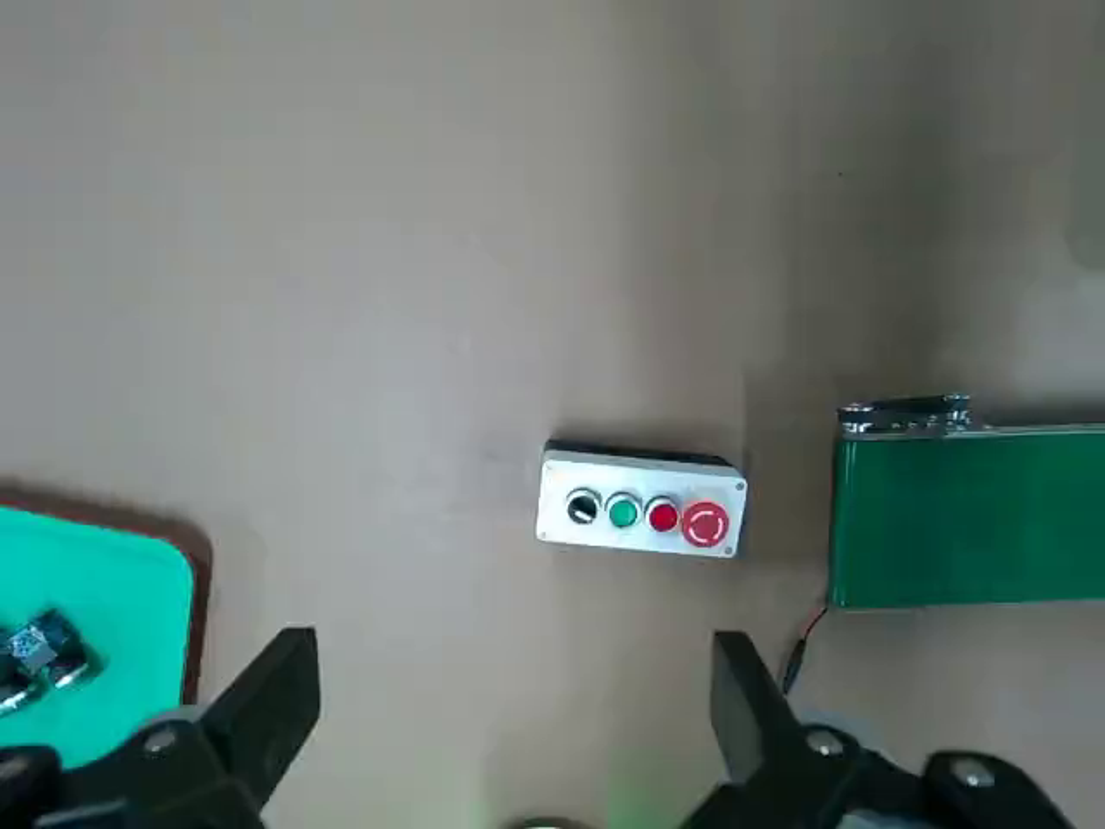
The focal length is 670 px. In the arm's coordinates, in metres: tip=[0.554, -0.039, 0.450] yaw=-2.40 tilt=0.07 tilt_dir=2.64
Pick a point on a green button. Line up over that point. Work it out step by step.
Green button: pixel (624, 513)
Spot straight below the gripper: (542, 381)
Offset right in the image: about 0.067 m
Offset up in the image: about -0.099 m
Image right, in the arm's axes = (cos(yaw), sin(yaw)) = (cos(-2.40), sin(-2.40)) = (-0.737, -0.675)
Image up, in the arm's axes = (-sin(yaw), cos(yaw)) = (0.675, -0.737)
Move = offset right * image right + offset up * image up = 0.067 * (-0.737, -0.675) + (-0.099) * (0.675, -0.737) = (-0.116, 0.028) m
New position = tip + move = (0.554, -0.039) + (-0.116, 0.028) = (0.438, -0.011) m
Length of the move = sqrt((-0.116)^2 + 0.028^2) = 0.119 m
Lined up already (within 0.02 m)? 0.119 >= 0.02, so no
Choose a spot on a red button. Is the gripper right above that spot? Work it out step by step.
Red button: pixel (703, 518)
Spot straight below the gripper: (542, 381)
Offset right in the image: about 0.130 m
Offset up in the image: about -0.101 m
Image right, in the arm's axes = (cos(yaw), sin(yaw)) = (cos(-2.40), sin(-2.40)) = (-0.737, -0.675)
Image up, in the arm's axes = (-sin(yaw), cos(yaw)) = (0.675, -0.737)
Move = offset right * image right + offset up * image up = 0.130 * (-0.737, -0.675) + (-0.101) * (0.675, -0.737) = (-0.164, -0.013) m
New position = tip + move = (0.554, -0.039) + (-0.164, -0.013) = (0.390, -0.052) m
Length of the move = sqrt((-0.164)^2 + (-0.013)^2) = 0.165 m
Lined up (within 0.02 m)? 0.165 >= 0.02, so no
